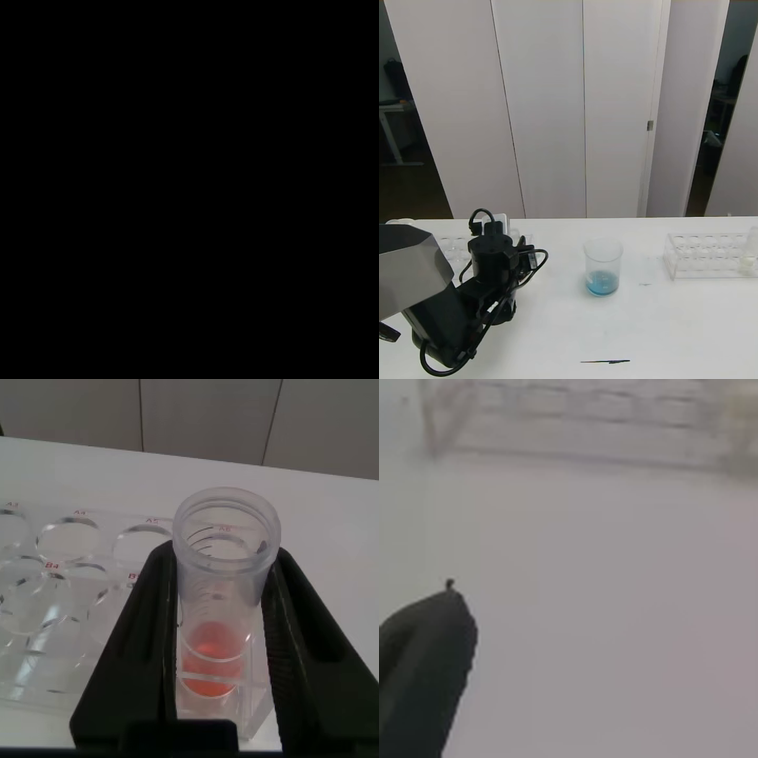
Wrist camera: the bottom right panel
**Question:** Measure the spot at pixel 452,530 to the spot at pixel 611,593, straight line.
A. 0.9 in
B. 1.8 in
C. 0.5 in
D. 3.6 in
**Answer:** D. 3.6 in

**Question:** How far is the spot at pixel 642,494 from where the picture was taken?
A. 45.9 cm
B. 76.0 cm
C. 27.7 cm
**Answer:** A. 45.9 cm

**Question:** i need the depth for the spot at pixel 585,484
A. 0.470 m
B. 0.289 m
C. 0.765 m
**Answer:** A. 0.470 m

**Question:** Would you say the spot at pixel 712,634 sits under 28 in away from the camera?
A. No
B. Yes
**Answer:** B. Yes

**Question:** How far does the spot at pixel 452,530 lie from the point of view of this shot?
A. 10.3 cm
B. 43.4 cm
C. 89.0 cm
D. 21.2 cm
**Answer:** B. 43.4 cm

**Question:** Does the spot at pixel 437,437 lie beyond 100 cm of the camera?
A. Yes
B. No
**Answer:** B. No

